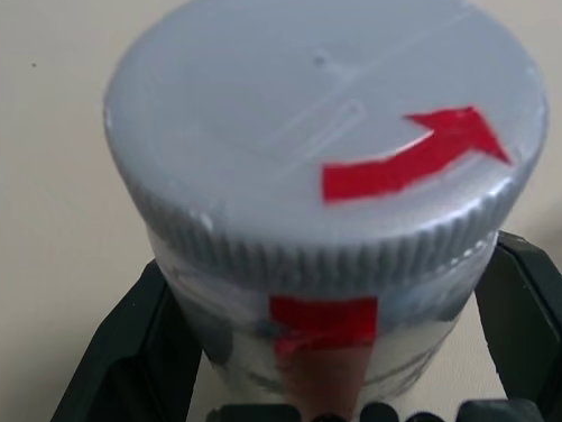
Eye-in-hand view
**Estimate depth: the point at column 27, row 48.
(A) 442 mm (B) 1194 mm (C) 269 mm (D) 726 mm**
(C) 269 mm

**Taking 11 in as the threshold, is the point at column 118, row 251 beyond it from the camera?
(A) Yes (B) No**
(B) No

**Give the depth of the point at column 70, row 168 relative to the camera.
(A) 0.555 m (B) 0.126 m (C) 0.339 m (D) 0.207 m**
(D) 0.207 m

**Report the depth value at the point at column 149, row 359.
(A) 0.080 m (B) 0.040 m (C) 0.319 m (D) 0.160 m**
(A) 0.080 m

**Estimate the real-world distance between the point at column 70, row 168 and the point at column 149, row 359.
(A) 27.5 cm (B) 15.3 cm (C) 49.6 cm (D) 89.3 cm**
(B) 15.3 cm

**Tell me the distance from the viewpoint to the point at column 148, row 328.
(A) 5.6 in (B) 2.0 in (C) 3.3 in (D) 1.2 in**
(C) 3.3 in

